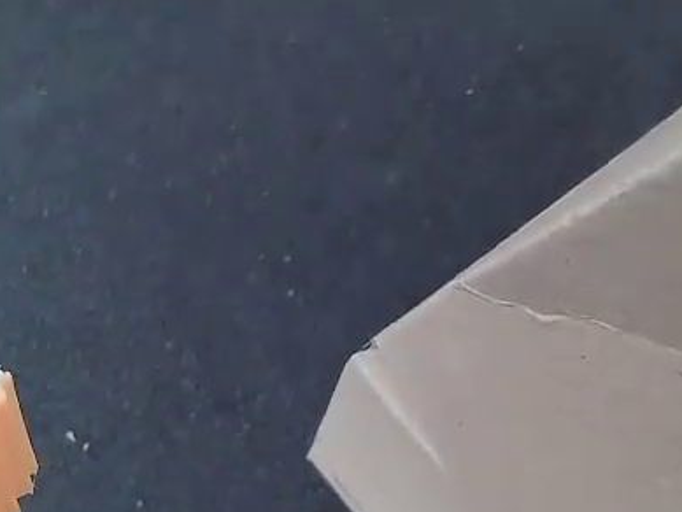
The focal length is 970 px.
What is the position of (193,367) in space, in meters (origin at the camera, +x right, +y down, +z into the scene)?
(-0.042, 0.032, 0.274)

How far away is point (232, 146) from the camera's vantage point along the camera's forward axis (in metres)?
0.299

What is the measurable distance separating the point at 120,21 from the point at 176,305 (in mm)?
102

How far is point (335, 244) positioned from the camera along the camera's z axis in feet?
0.956

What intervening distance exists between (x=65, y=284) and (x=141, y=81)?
0.237 ft

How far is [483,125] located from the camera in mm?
310

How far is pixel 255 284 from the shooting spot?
11.20 inches

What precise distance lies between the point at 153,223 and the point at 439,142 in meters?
0.094

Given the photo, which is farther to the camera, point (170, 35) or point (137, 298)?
point (170, 35)

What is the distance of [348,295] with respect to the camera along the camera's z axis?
28.6 centimetres

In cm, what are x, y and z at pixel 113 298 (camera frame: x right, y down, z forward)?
(-6.7, 1.3, 27.9)

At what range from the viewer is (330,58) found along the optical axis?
31.4 cm

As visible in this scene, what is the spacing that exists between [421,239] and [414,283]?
0.047ft

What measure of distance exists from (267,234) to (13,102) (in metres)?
0.097

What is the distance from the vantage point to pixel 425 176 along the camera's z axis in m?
0.302

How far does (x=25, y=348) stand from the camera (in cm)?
27.1

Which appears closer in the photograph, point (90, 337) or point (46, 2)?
point (90, 337)

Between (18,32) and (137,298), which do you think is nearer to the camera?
(137,298)

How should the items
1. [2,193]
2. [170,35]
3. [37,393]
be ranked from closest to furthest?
[37,393] < [2,193] < [170,35]

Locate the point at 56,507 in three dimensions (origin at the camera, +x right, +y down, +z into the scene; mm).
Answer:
(-82, 71, 255)

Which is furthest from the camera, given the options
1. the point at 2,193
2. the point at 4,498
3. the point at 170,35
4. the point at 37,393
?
the point at 170,35

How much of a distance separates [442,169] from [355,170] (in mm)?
28

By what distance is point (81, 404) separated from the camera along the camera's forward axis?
267 millimetres
